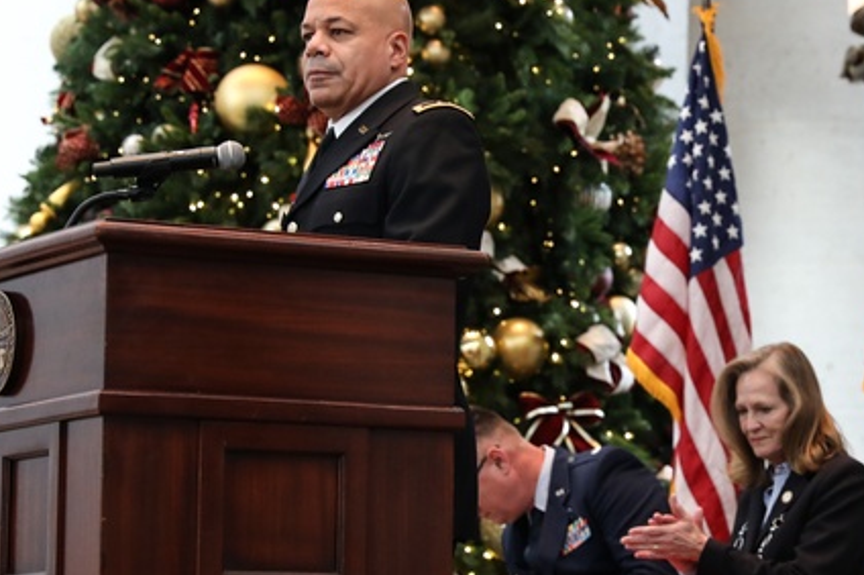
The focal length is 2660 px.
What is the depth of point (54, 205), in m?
6.914
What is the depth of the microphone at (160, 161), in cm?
345.1
